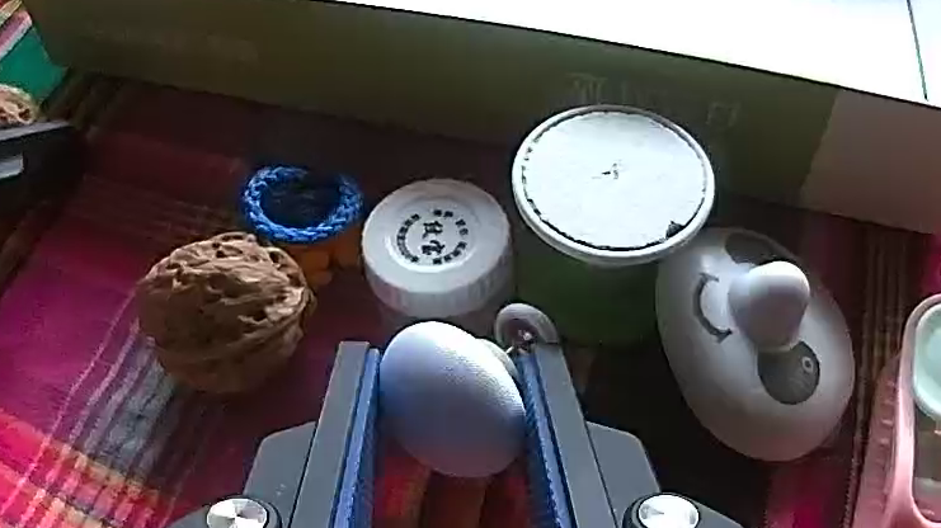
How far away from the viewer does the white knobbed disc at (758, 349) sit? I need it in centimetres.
approx. 11.5 centimetres
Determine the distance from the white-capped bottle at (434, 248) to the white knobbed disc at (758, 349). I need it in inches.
approx. 2.3 inches
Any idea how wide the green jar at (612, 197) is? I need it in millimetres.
approx. 29 millimetres
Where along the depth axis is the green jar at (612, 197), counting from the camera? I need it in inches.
approx. 4.9 inches
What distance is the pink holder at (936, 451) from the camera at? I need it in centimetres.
approx. 9.9 centimetres
